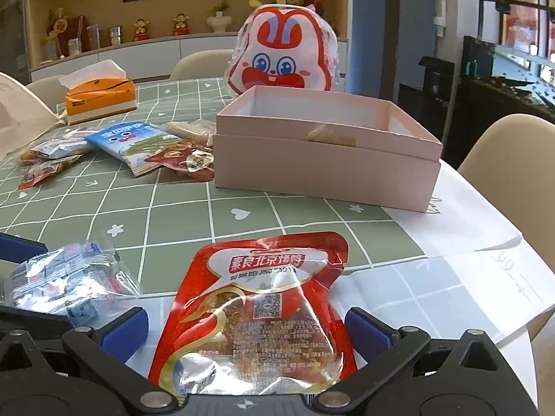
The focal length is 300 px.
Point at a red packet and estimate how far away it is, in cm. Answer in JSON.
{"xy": [252, 324], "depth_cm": 12.6}
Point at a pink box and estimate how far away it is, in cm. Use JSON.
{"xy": [391, 163], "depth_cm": 22.9}
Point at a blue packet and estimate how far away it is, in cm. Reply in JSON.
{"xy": [132, 141], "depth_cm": 34.2}
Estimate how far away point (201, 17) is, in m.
1.338
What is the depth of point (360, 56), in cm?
250.7
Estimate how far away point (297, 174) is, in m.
0.255
